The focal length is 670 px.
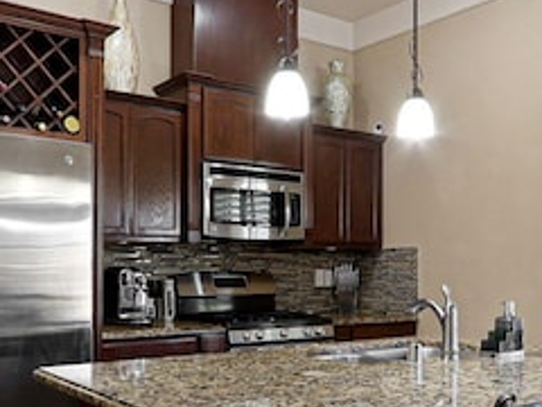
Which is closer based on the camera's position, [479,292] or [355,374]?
[355,374]

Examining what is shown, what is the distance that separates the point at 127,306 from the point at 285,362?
168 centimetres

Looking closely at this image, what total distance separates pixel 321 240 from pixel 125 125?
1631mm

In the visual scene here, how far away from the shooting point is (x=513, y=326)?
2.76 m

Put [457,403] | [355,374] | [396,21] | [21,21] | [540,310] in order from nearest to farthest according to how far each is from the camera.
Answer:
[457,403], [355,374], [21,21], [540,310], [396,21]

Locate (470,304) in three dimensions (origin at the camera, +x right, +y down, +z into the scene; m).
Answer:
(1.29, 0.67, 4.36)

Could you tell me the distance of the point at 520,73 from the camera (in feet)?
13.8

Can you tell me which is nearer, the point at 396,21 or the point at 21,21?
the point at 21,21

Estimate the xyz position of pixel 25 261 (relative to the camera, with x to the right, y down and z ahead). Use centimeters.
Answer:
(-109, 26, 294)

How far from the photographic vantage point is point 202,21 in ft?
14.1

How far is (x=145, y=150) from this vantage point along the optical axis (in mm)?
3954

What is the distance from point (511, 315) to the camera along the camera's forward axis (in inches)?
110

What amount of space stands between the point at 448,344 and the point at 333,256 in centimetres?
246

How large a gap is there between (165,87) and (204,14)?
20.3 inches

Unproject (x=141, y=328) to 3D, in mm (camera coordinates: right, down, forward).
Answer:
(-708, 689, 3589)

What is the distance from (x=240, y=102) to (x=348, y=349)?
2.10 metres

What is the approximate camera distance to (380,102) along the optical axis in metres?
5.20

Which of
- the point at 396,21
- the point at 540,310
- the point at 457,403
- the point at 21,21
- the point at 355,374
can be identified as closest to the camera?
the point at 457,403

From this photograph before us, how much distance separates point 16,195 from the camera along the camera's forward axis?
294cm

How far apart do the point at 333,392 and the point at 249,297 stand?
2796mm

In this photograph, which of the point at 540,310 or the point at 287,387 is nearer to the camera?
the point at 287,387

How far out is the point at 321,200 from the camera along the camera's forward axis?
4.76 meters

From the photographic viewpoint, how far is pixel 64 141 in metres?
3.10
